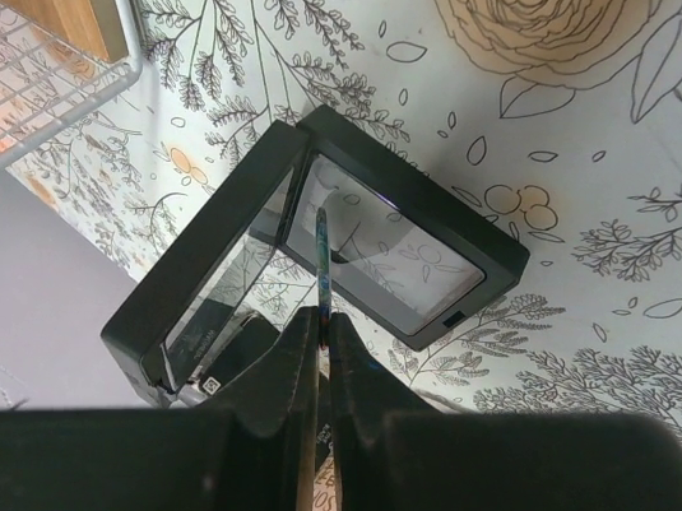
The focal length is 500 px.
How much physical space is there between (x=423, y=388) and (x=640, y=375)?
0.341 feet

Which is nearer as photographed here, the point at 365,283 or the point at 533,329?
the point at 533,329

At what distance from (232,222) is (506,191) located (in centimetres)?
6.5

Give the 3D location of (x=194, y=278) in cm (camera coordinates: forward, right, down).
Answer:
(10.4, -3.1, 0.5)

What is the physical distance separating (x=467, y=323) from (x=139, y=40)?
0.459 feet

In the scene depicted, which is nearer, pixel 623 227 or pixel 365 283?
pixel 623 227

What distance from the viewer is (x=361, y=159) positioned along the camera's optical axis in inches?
4.99

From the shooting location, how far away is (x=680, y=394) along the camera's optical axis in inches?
5.30

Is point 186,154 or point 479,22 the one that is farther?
point 186,154

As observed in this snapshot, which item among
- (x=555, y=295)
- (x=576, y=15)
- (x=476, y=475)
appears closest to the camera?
(x=476, y=475)

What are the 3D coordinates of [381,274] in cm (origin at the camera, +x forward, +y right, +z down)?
(17.2, 1.4, 0.7)

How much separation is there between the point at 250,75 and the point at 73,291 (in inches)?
14.19

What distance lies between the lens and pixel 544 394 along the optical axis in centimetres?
17.3

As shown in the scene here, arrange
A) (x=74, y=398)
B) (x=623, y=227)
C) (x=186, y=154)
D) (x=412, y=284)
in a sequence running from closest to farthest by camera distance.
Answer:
(x=623, y=227) → (x=412, y=284) → (x=186, y=154) → (x=74, y=398)

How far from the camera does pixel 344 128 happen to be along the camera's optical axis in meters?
0.129

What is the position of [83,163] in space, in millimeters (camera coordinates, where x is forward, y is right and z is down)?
(277, -145, -52)

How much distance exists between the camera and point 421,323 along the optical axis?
16.8 centimetres

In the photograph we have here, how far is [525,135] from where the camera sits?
0.106 m

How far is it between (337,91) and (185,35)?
0.176 ft

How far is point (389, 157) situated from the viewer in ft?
0.419

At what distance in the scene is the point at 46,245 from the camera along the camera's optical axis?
430 mm

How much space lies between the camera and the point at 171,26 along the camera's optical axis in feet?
0.483

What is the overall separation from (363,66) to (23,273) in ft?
1.347
